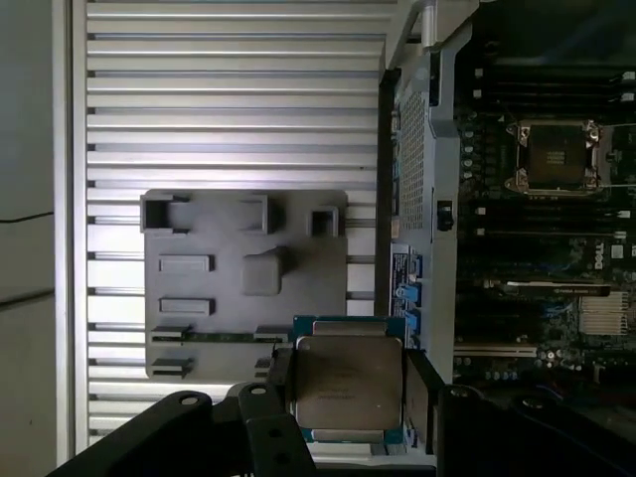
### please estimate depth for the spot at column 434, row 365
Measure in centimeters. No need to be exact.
It's 25 cm away.

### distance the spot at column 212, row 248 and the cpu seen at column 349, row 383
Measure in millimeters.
~297 mm

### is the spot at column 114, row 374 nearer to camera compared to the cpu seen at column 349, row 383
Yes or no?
no

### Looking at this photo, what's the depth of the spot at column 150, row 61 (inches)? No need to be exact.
Roughly 17 in from the viewpoint.

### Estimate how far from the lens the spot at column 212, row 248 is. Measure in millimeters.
Estimated at 422 mm.

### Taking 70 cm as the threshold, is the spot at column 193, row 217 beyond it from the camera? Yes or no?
no

